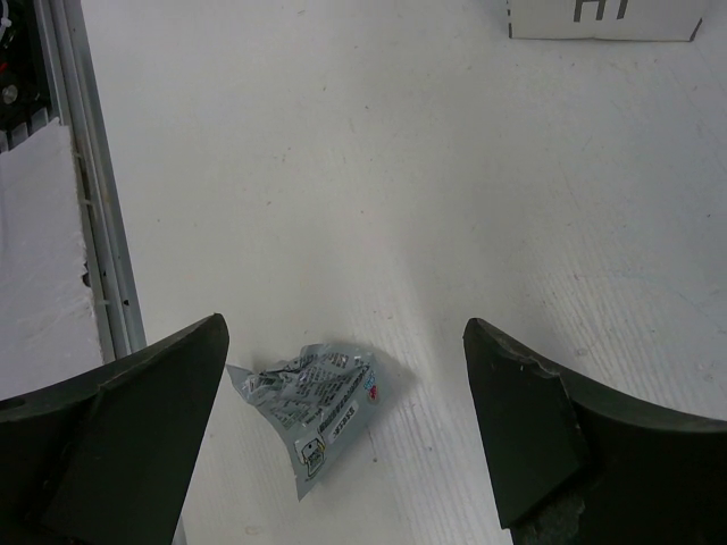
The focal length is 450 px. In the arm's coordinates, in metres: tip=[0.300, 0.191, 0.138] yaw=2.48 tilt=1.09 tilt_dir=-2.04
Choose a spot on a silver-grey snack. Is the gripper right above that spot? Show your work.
Silver-grey snack: pixel (319, 397)
Going straight down, the gripper lands at: (423, 339)
Error right in the image ≈ -0.061 m
Error up in the image ≈ -0.035 m
Image right, in the arm's axes = (cos(yaw), sin(yaw)) = (cos(2.48), sin(2.48)) = (-0.789, 0.614)
Image up, in the arm's axes = (-sin(yaw), cos(yaw)) = (-0.614, -0.789)
Move = error right × image right + error up × image up = -0.061 × (-0.789, 0.614) + (-0.035) × (-0.614, -0.789) = (0.070, -0.010) m
Target = tip + move = (0.300, 0.191) + (0.070, -0.010) = (0.370, 0.181) m
Distance to move = √(0.070² + (-0.010)²) = 0.071 m
Lined up (within 0.02 m)? 0.071 ≥ 0.02, so no
